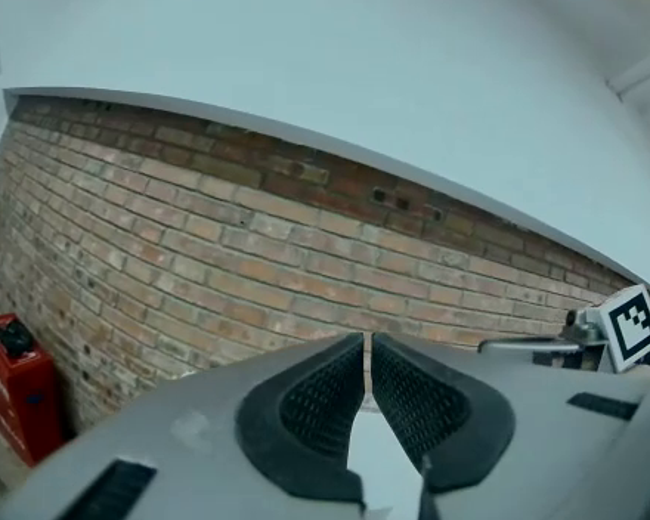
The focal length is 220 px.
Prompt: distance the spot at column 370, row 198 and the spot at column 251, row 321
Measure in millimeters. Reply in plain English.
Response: roughly 465 millimetres

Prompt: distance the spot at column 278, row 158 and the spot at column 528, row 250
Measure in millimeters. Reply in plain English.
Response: roughly 916 millimetres

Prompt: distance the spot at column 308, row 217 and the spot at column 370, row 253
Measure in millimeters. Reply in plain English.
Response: roughly 195 millimetres

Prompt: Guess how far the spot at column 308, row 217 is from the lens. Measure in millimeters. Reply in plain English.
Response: Around 596 millimetres.

